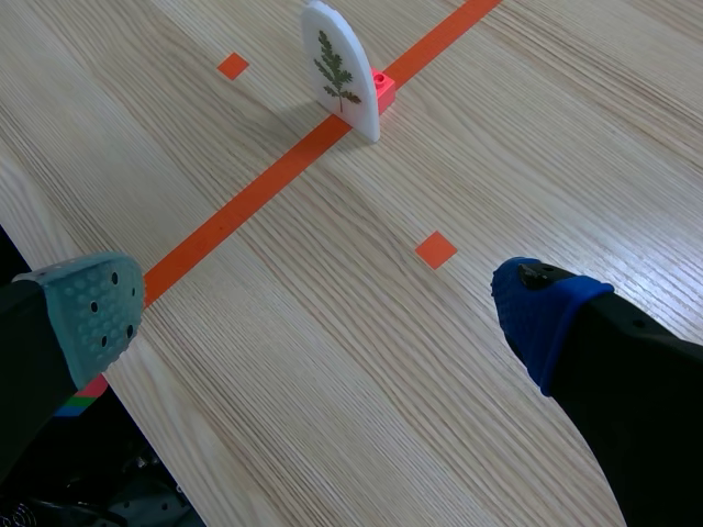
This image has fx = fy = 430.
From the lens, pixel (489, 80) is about 310 mm away.
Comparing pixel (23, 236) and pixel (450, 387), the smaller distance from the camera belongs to pixel (450, 387).
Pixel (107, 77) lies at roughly 348 mm from the camera.
